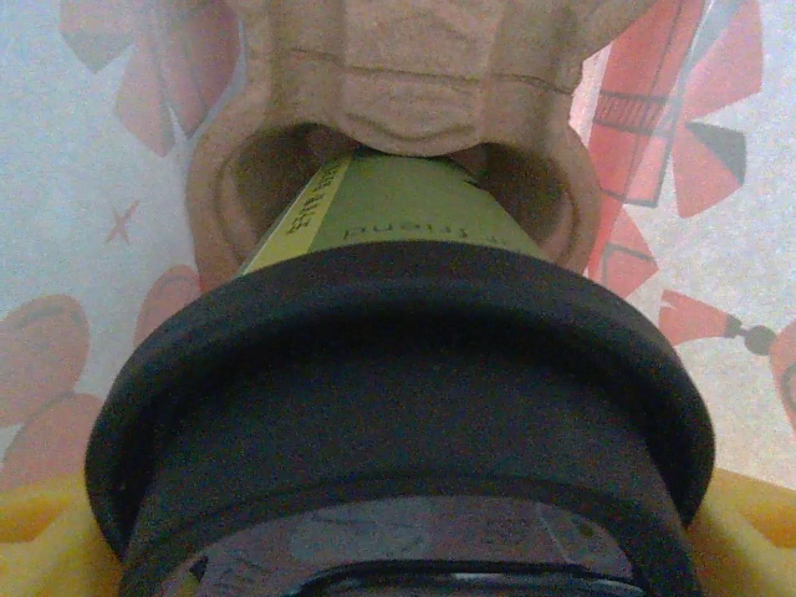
If you read the image row by row starting at the bottom edge, which of the pulp carrier at column 411, row 62 or the takeout coffee at column 398, row 361 comes up first?
the takeout coffee
Would `dist(the pulp carrier at column 411, row 62) > dist(the takeout coffee at column 398, row 361)` evaluate to true, with dist measured from the camera?
yes
Suppose the lens is sharp at the distance of the pulp carrier at column 411, row 62. Is the takeout coffee at column 398, row 361 blurry from being in front of the focus or behind the focus?
in front of the focus
